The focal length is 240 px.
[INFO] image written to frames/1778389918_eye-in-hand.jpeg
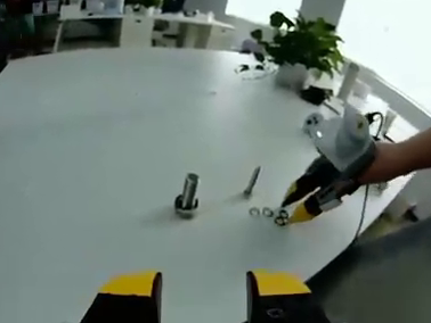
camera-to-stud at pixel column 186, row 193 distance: 32.2 centimetres
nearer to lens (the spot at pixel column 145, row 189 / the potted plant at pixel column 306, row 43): The spot at pixel column 145, row 189
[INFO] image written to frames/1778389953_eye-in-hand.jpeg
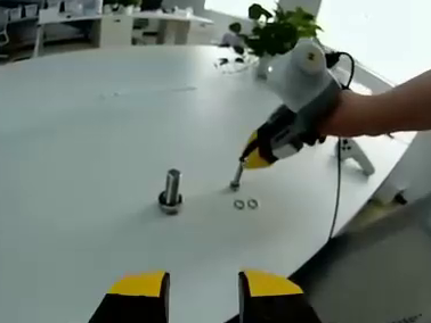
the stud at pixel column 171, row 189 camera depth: 31.6 centimetres
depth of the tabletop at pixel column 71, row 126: 44.7 centimetres
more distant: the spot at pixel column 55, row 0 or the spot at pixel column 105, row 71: The spot at pixel column 55, row 0
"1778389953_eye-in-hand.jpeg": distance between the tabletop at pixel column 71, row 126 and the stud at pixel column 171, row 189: 30.3 centimetres
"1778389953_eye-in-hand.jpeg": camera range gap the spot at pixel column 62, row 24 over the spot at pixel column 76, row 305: 325.9 centimetres
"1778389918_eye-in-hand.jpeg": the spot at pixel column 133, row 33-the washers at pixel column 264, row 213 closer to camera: The washers at pixel column 264, row 213
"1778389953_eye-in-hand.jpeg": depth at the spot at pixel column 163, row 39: 331.7 centimetres
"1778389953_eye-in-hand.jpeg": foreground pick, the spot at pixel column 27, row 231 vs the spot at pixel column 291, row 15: The spot at pixel column 27, row 231
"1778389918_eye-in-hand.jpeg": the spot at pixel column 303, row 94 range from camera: 94.5 centimetres
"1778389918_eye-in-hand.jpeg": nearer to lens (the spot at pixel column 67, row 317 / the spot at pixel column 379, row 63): The spot at pixel column 67, row 317
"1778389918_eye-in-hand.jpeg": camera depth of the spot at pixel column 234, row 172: 44.7 centimetres
